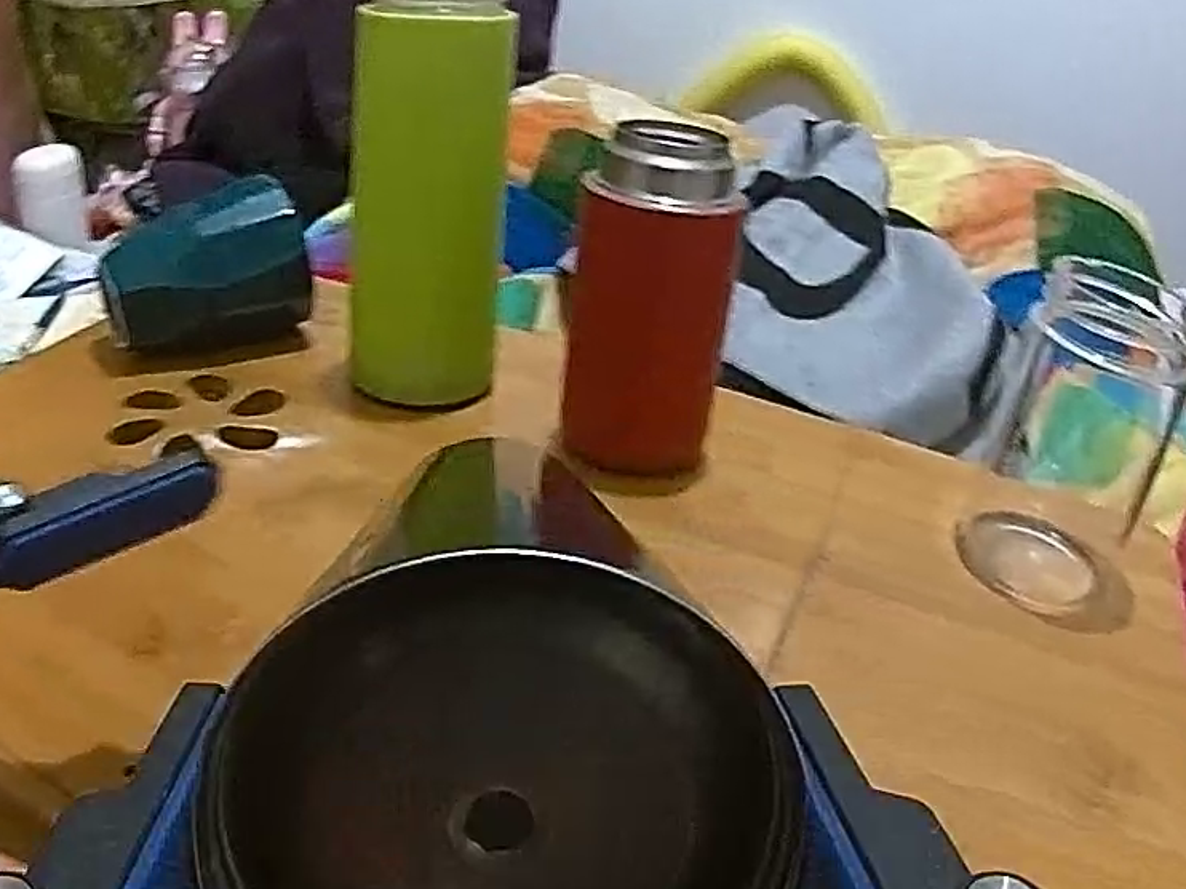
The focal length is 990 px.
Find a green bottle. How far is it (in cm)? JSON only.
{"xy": [429, 197], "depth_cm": 36.3}
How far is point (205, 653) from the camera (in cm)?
27.3
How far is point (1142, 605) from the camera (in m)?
0.322
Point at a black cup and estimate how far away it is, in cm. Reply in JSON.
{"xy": [494, 821], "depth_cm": 10.9}
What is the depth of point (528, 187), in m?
0.896
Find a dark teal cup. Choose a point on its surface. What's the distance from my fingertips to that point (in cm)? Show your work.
Where the fingertips would meet: at (494, 734), depth ≈ 12.9 cm
Dark teal cup: at (203, 264), depth ≈ 41.1 cm
Ahead = object depth − fingertip depth = 41.1 − 12.9 = 28.2 cm
Right of the fingertips ≈ -12.4 cm
Down from the fingertips ≈ -12.2 cm
Straight-line distance = √(ahead² + right² + down²) = √(28.2² + (-12.4)² + (-12.2)²) = 33.1 cm
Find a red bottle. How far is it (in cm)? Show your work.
Pixel: (654, 304)
Edges: (567, 286), (727, 308)
Size in the image = √((727 − 567)² + (308 − 286)²) = 162 px
Physical size ≈ 5.8 cm
Depth = focal length × physical size / size in the image = 990 × 5.8 / 162 = 35.4 cm
